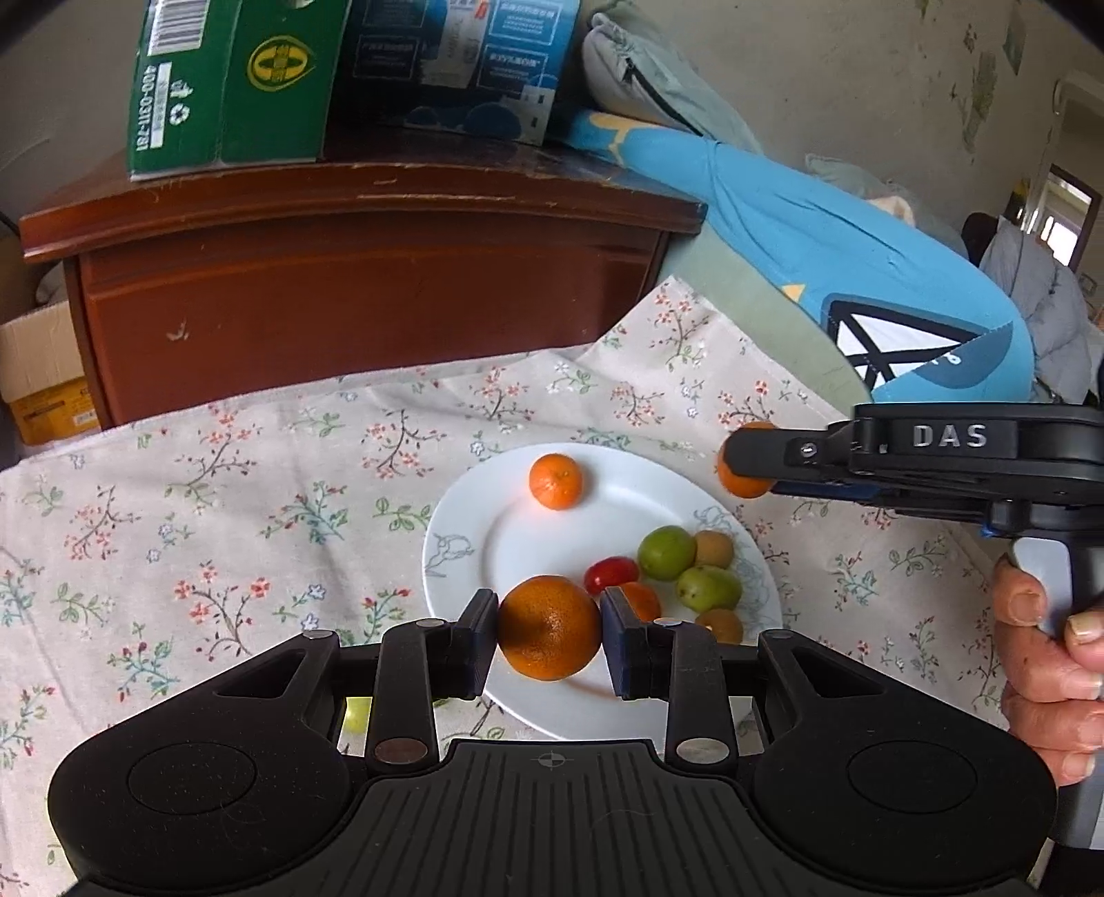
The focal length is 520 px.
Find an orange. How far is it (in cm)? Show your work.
Pixel: (550, 624)
Opposite edges: (549, 575), (549, 680)
Size in the image = 680 - 575 = 105 px
Real size ≈ 3.1 cm
Depth = focal length * real size / size in the image = 520 * 3.1 / 105 = 15.4 cm
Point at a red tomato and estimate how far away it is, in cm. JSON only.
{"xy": [615, 571], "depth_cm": 26.2}
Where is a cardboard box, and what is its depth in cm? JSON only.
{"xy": [266, 82], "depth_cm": 17.0}
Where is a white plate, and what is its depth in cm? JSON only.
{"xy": [488, 537], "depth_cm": 27.7}
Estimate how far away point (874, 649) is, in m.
0.281
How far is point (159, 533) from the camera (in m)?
0.224
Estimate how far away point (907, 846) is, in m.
0.035
